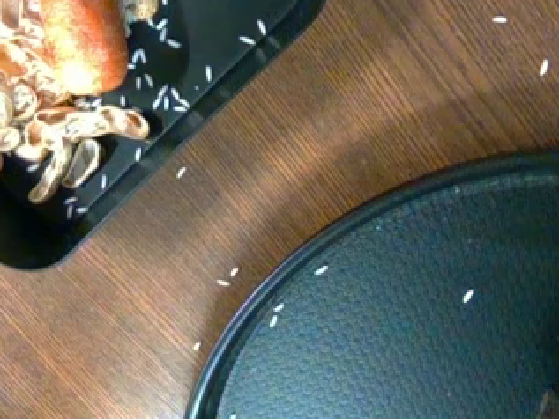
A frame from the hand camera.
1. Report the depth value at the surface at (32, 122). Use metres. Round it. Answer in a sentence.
The z-distance from the camera to the surface at (32, 122) is 0.25 m.
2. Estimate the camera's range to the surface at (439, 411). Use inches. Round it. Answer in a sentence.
The range from the camera to the surface at (439, 411) is 12 in.
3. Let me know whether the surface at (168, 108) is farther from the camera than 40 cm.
no
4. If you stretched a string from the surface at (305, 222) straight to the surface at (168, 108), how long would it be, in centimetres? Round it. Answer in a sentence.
The distance of the surface at (305, 222) from the surface at (168, 108) is about 8 cm.
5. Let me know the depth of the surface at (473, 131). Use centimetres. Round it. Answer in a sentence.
The camera sees the surface at (473, 131) at a depth of 27 cm.
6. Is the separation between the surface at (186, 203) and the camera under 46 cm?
yes
